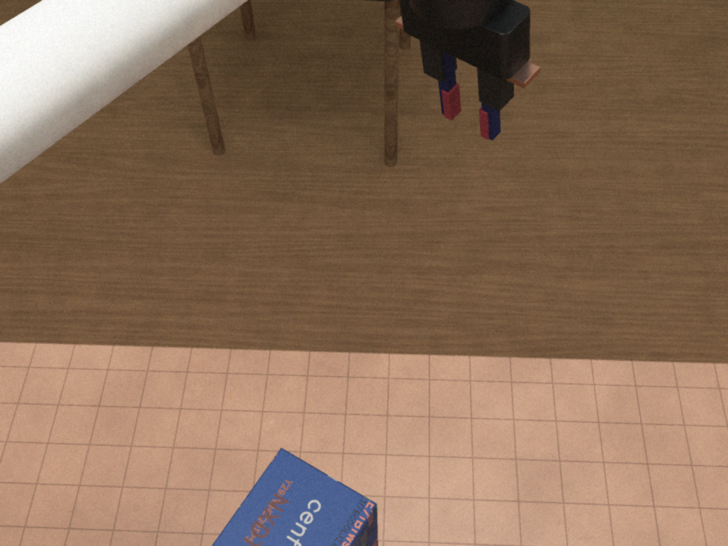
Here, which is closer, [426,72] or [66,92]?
[66,92]

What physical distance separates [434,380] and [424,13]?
27.5cm

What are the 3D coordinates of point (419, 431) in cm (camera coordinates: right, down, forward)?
(4.2, 12.0, 64.5)

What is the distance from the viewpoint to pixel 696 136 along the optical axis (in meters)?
1.885

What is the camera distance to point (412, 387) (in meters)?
0.666

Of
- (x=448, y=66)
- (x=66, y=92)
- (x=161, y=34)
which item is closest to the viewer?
(x=66, y=92)

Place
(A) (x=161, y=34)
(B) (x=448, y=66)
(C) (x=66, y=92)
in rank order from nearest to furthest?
(C) (x=66, y=92) < (A) (x=161, y=34) < (B) (x=448, y=66)

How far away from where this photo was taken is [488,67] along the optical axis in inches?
24.15

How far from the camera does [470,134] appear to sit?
190.2 centimetres

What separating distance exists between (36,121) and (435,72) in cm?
43.4

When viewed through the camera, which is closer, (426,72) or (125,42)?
(125,42)

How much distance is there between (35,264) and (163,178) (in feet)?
1.054

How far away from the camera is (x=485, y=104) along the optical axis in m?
0.661

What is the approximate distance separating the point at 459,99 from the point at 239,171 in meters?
1.197

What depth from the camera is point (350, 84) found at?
200.1 cm

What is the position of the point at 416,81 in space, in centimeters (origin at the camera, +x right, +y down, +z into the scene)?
(12.4, -44.9, 200.2)

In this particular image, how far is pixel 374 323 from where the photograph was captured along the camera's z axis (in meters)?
1.625

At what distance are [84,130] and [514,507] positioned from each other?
1593 millimetres

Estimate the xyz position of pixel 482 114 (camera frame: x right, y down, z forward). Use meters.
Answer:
(0.094, -0.126, 0.679)

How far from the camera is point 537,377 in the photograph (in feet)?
2.195

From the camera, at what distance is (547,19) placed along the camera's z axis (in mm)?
2120

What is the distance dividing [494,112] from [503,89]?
35 mm
